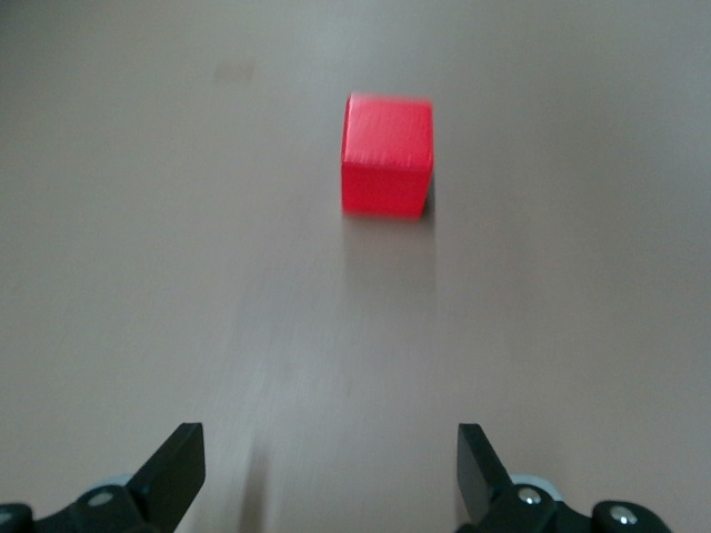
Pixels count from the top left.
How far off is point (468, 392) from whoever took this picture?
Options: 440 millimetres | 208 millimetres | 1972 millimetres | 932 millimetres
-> 208 millimetres
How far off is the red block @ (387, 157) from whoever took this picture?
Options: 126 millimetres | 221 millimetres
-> 221 millimetres
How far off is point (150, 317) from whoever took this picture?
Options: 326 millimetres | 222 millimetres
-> 222 millimetres
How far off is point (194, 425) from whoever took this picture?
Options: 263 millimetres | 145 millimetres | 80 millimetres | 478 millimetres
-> 145 millimetres
